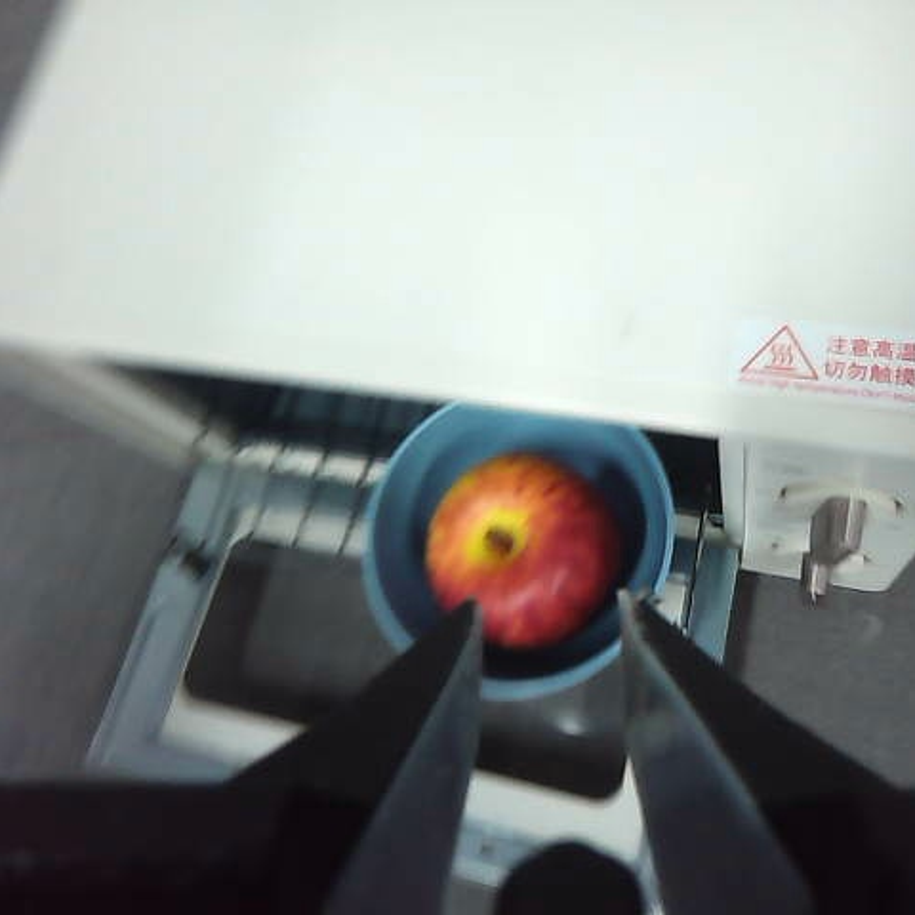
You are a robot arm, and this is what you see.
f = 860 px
**What's the horizontal offset of the apple near (521, 549) from the tool tip in this view (centimetres)?**
left 1.3

**Which way must you shift to be aligned with the blue bowl near (401, 544): left or right?**
left

**Project the fingertip-to-apple near (521, 549) vector onto the approach axis: how long is it (centimetres)? Digits only.**
15.7

**How deep is the blue bowl near (401, 544) relative to the fingertips, in the gripper's pointing direction (centimetres)? Digits only.**
18.7

